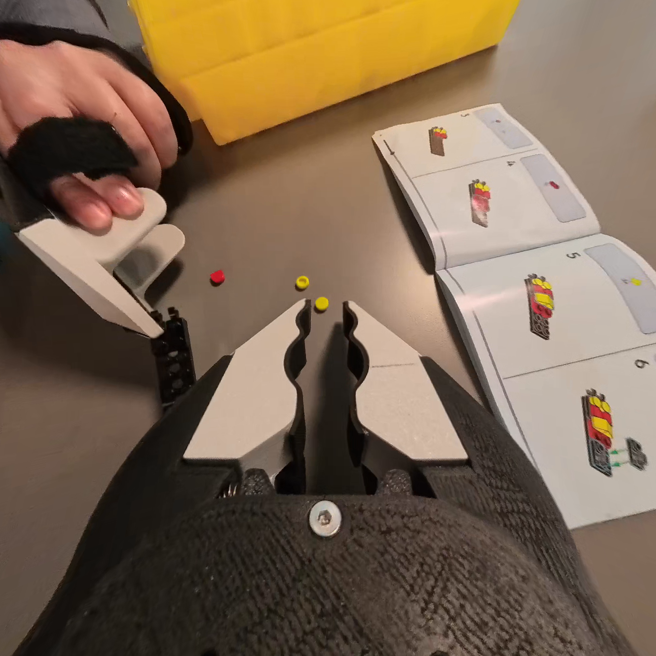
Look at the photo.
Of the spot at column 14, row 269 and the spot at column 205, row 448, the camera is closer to the spot at column 205, row 448.
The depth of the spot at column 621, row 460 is 125 mm.
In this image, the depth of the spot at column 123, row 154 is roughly 129 mm.
